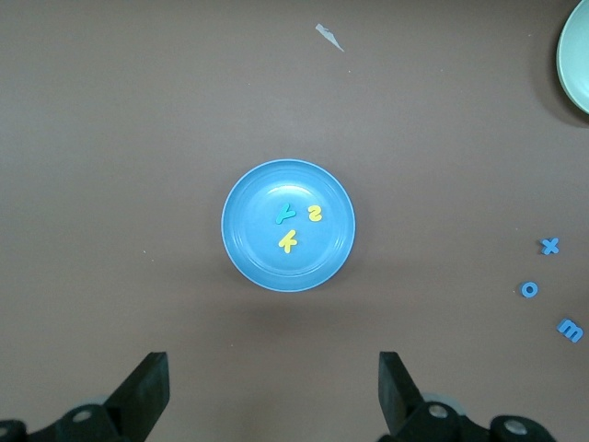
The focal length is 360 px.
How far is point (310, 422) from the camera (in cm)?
58.3
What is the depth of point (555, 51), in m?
0.53
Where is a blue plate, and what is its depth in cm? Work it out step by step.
Pixel: (287, 221)
Opposite edges: (222, 225), (354, 225)
Span in pixels = 354 − 222 = 132 px
Actual span ≈ 19.6 cm
Depth = focal length × actual span / span in pixels = 360 × 19.6 / 132 = 53.5 cm
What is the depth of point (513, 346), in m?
0.57
